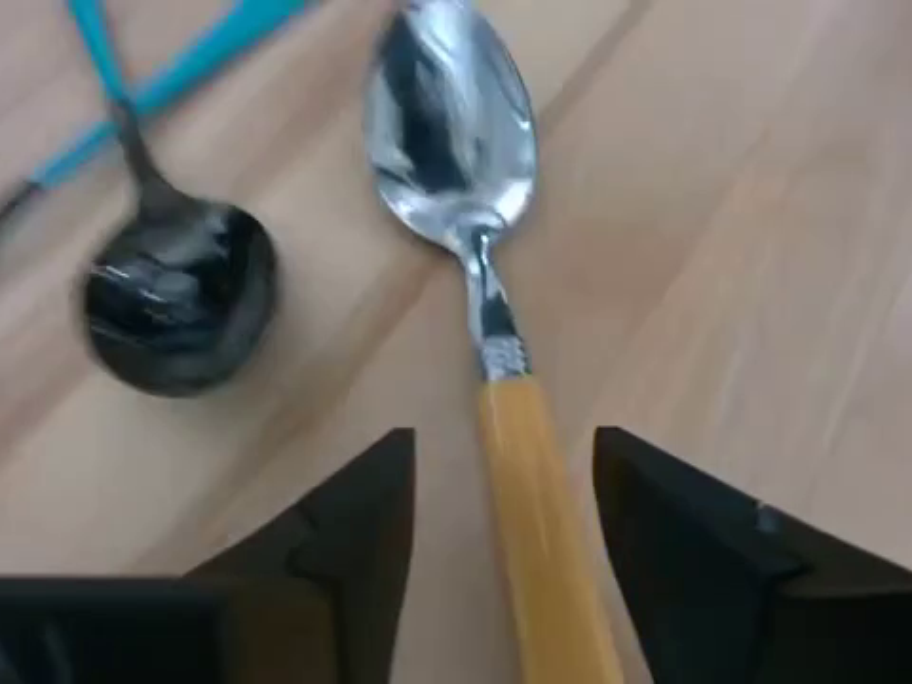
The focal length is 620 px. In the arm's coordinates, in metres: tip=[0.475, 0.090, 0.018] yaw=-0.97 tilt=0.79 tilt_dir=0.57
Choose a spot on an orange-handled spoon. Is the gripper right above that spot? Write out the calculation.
Orange-handled spoon: at (487, 342)
Going straight down, the gripper lands at: (495, 466)
Gap right in the picture: about -0.001 m
Gap up in the picture: about 0.027 m
Picture right, in the arm's axes = (cos(yaw), sin(yaw)) = (cos(-0.97), sin(-0.97)) = (0.565, -0.825)
Picture up, in the arm's axes = (-sin(yaw), cos(yaw)) = (0.825, 0.565)
Move = gap right * picture right + gap up * picture up = -0.001 * (0.565, -0.825) + 0.027 * (0.825, 0.565) = (0.022, 0.016) m
Target = tip + move = (0.475, 0.090) + (0.022, 0.016) = (0.497, 0.106) m
Length of the move = sqrt(0.022^2 + 0.016^2) = 0.027 m
Lined up (within 0.02 m)? 0.027 >= 0.02, so no
